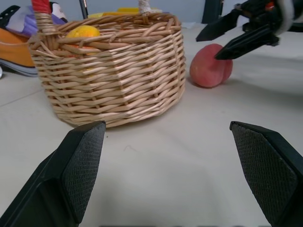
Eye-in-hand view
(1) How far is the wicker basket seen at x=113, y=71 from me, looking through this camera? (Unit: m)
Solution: 0.18m
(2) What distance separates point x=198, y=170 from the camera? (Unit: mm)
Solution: 170mm
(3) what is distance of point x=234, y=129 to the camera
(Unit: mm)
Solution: 100mm
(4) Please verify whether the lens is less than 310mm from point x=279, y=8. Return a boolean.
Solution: true
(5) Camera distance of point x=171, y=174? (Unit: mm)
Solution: 168mm
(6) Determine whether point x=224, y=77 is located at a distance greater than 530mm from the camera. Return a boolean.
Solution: false
